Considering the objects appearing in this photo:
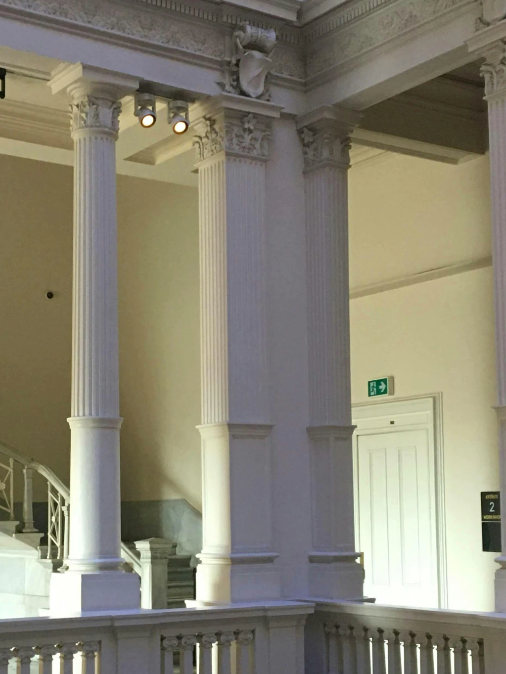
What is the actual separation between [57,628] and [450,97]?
531cm

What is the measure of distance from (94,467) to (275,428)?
1.40 metres

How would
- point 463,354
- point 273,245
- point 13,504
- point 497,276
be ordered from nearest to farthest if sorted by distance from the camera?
point 497,276 < point 273,245 < point 463,354 < point 13,504

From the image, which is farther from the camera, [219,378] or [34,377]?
[34,377]

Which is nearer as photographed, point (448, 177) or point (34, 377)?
point (448, 177)

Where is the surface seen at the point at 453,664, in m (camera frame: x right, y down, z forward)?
(1.23, 2.01, 6.97)

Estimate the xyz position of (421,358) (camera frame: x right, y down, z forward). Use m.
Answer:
(1.44, 0.19, 9.87)

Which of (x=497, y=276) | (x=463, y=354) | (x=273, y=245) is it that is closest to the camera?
(x=497, y=276)

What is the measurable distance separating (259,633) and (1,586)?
5027mm

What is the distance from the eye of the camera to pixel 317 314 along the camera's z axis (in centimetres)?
801

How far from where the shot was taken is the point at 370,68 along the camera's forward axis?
25.5 feet

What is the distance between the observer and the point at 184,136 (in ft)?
29.1

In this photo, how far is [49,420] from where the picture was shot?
13.1 m

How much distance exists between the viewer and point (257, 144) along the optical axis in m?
7.92

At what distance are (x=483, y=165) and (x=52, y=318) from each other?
18.6 feet

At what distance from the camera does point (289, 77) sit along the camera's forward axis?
819cm

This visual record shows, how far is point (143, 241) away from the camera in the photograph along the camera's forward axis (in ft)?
42.7

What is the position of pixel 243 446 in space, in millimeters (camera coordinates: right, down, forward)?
(-62, 726, 7552)

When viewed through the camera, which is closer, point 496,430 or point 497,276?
point 497,276

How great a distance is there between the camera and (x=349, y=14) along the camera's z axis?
792 centimetres

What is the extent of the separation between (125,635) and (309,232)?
3.16m

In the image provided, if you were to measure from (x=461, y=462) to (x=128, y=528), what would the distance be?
4.94 meters

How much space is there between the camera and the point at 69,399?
13.3 metres
